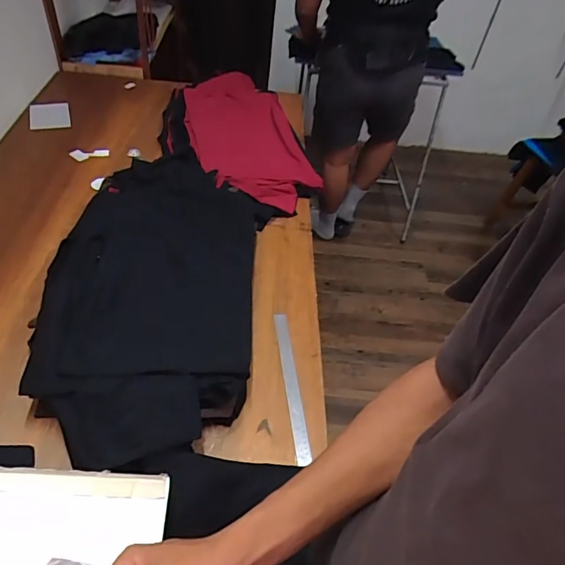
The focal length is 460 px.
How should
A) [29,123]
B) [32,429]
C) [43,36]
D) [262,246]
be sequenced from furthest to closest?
[43,36], [29,123], [262,246], [32,429]

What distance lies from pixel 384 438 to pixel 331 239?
1969 millimetres

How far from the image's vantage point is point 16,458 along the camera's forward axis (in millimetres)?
683

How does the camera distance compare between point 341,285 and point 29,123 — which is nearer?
point 29,123

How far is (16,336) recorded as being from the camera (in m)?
0.821

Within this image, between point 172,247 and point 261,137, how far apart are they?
515 millimetres

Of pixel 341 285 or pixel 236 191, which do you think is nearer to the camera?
pixel 236 191

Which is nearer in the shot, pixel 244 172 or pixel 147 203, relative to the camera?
pixel 147 203

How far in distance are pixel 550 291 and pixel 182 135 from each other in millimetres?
1145

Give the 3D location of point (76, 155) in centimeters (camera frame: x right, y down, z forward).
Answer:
(-57.3, -35.4, 123.8)

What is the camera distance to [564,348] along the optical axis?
244 millimetres

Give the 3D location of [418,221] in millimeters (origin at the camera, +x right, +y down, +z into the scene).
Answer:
(746, -337, 2579)

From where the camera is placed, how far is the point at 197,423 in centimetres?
70.4

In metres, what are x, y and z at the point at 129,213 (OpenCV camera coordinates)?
(-0.328, -0.148, 0.959)

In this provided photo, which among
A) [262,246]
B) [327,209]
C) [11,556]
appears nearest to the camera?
[11,556]

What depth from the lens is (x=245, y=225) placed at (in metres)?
1.090

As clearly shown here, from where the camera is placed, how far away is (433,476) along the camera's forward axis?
322 millimetres

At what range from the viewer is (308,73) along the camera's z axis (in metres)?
1.972

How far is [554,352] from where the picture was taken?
0.250 meters

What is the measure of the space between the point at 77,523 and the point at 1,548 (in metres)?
0.080

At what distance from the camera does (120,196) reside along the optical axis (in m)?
1.023

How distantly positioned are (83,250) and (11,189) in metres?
0.347

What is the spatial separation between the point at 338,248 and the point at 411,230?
17.65 inches
